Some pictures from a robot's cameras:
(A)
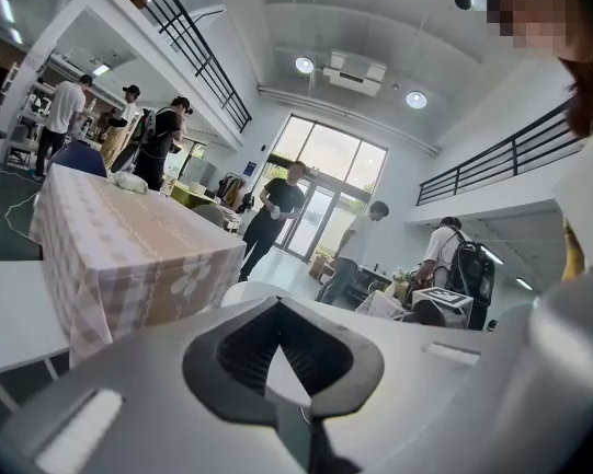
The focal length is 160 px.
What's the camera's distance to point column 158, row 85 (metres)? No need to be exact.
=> Around 1.8 m.
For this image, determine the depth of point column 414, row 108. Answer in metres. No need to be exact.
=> Point column 414, row 108 sits about 3.5 m away.
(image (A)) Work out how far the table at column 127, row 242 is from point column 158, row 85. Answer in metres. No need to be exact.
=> About 4.0 m.
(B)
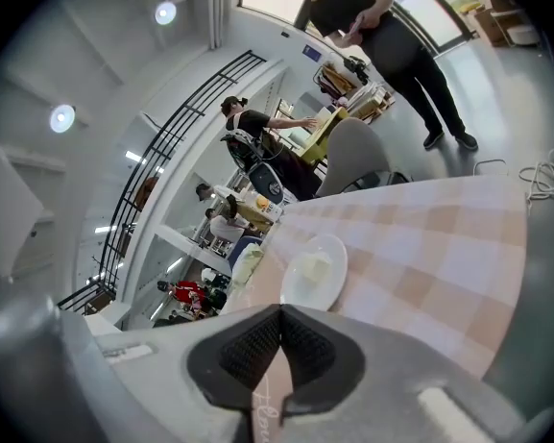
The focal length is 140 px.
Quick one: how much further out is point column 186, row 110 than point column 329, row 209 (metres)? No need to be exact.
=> 2.3 m.
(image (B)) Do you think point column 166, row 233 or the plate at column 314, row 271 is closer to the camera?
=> The plate at column 314, row 271, it seems.
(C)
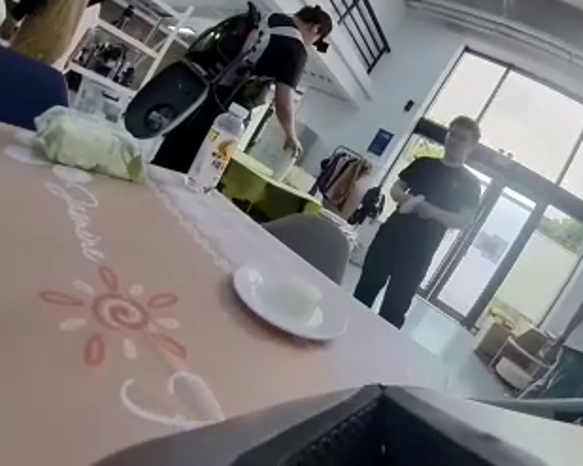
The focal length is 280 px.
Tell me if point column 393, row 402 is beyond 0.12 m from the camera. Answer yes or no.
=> no
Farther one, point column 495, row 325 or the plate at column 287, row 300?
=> Probably point column 495, row 325.
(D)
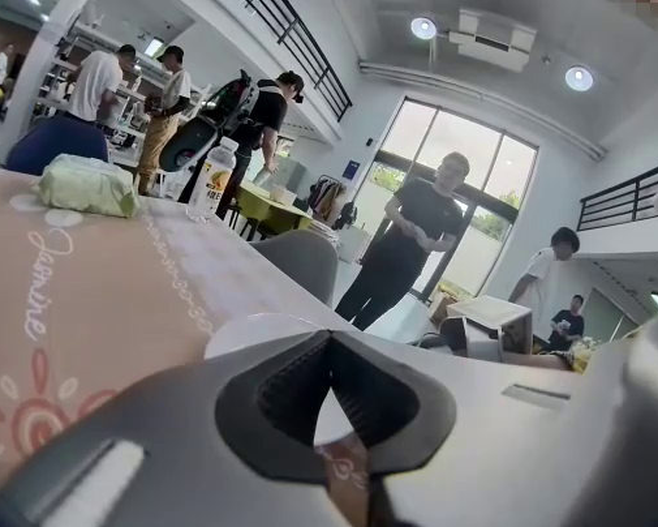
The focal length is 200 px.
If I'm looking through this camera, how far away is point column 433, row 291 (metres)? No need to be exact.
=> 3.8 m.
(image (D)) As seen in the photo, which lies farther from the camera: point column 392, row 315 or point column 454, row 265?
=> Probably point column 454, row 265.
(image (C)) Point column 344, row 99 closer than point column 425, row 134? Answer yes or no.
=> no
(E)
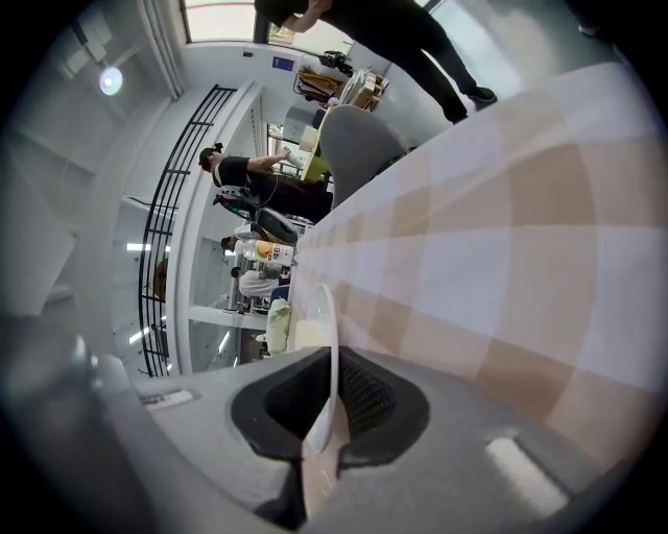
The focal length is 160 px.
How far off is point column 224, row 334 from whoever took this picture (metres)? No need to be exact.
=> Estimated at 3.6 m.
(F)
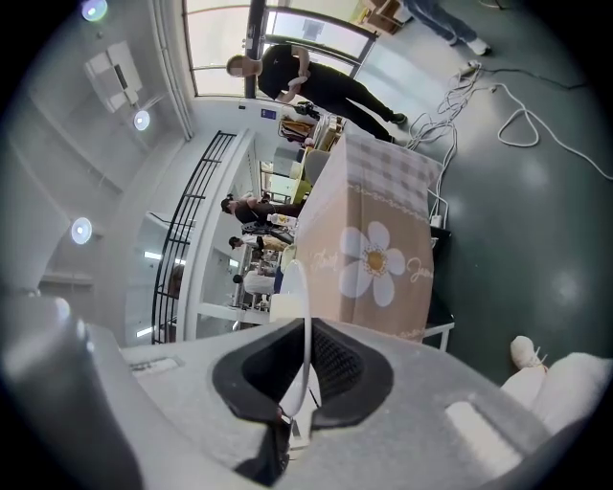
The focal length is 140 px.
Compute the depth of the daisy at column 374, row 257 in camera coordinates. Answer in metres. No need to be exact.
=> It's roughly 0.3 m from the lens.
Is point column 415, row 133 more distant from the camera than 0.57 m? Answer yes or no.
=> yes
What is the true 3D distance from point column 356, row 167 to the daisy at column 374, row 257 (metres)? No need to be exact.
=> That's roughly 0.2 m.
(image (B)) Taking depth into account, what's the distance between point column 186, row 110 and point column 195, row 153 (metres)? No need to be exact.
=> It comes to 1.3 m.
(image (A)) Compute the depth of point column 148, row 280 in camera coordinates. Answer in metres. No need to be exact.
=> It's roughly 0.3 m from the lens.
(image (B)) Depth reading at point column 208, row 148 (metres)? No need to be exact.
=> 2.8 m.
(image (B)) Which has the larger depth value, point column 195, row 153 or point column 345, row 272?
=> Point column 195, row 153 lies farther out.
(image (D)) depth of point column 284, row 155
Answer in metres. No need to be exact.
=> Somewhere near 4.7 m.
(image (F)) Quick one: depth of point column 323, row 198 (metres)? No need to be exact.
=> I'd say 0.5 m.
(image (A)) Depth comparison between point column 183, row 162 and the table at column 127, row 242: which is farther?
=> The more distant is point column 183, row 162.
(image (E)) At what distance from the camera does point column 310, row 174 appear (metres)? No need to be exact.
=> Point column 310, row 174 sits about 1.3 m away.
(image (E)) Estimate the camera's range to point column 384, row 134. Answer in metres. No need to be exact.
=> 0.3 m, roughly.
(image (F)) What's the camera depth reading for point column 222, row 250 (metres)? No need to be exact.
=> 3.6 m or so.
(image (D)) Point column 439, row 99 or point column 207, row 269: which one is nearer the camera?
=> The nearer one is point column 207, row 269.
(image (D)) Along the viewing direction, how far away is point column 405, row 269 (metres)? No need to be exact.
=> That's 1.2 m.
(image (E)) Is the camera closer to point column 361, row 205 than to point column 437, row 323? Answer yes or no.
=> no
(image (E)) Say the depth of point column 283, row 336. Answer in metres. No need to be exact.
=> Its depth is about 0.4 m.
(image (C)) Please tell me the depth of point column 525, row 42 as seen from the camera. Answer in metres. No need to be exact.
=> 2.9 m, roughly.
